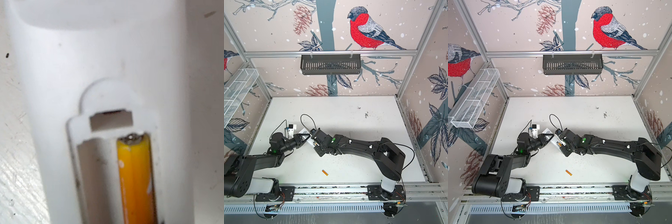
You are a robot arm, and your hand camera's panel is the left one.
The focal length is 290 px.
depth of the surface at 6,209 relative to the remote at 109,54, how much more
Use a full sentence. Seen from the camera, the surface at 6,209 lies further off than the remote at 109,54 by about 11.9 centimetres.
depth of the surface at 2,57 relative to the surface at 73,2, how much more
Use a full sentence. Seen from the camera, the surface at 2,57 lies further off than the surface at 73,2 by about 12.6 centimetres.
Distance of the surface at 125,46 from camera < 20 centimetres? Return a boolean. true
